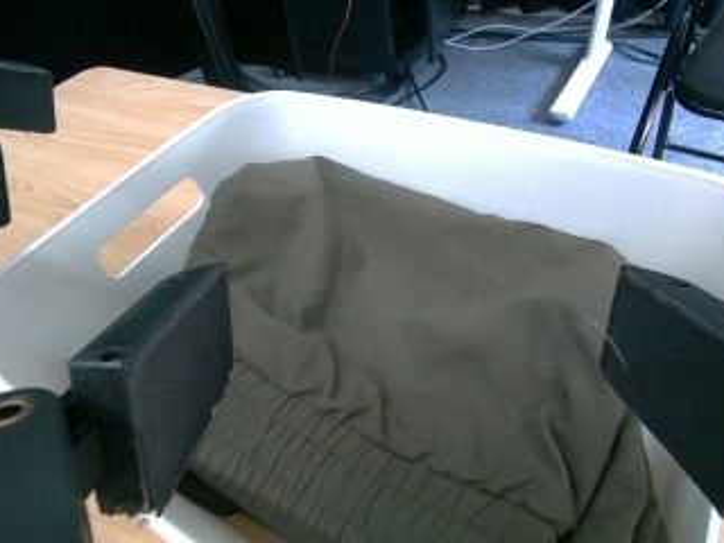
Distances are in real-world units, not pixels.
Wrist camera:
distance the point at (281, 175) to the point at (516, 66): 1.660 m
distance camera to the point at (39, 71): 0.180 m
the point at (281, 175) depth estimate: 0.270 m
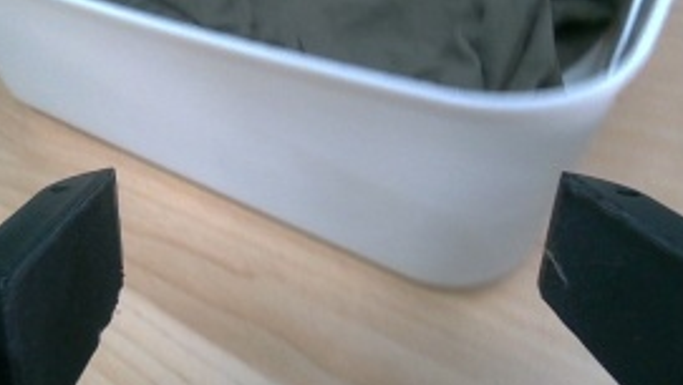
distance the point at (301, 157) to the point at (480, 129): 0.056 m
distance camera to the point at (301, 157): 0.160 m
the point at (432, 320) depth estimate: 0.189 m
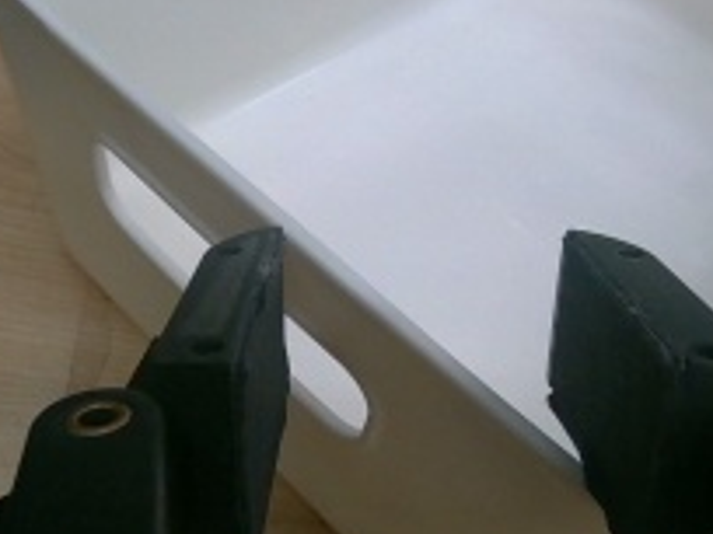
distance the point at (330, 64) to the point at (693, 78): 0.146 m
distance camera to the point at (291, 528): 0.173 m
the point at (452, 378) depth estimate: 0.092 m
